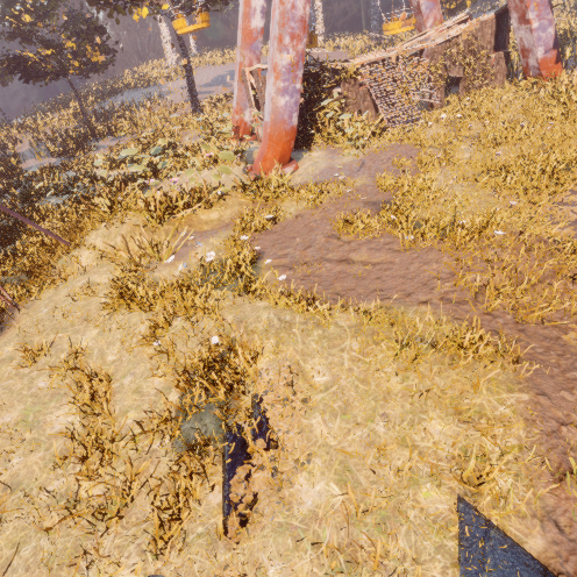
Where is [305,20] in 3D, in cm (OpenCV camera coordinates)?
(66, -1066, 1446)

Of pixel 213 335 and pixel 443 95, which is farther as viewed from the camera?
pixel 443 95

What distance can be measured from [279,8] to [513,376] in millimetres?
15338

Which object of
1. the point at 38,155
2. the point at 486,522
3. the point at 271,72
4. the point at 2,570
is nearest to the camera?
the point at 486,522

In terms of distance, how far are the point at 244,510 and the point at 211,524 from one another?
507mm

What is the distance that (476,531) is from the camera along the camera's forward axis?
159 inches

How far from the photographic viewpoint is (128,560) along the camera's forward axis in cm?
483

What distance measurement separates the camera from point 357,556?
4.16 m

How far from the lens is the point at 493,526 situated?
402 cm

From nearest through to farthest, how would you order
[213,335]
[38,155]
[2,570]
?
[2,570] < [213,335] < [38,155]

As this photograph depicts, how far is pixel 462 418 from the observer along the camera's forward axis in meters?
4.87

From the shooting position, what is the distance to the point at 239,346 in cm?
691

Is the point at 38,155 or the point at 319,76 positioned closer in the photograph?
the point at 319,76

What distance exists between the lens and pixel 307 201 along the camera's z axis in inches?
486

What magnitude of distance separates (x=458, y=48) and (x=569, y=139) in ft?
30.6

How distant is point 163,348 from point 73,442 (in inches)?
85.5

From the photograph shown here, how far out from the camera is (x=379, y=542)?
3838 mm

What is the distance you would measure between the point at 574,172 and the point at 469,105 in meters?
9.68

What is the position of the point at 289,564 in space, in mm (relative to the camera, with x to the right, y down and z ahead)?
(5, 3127, 4317)

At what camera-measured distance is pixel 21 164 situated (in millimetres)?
28891

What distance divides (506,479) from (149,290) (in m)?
7.95

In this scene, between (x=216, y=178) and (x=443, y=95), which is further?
(x=443, y=95)

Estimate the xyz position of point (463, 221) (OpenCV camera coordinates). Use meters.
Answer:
(4.16, -1.60, 8.80)
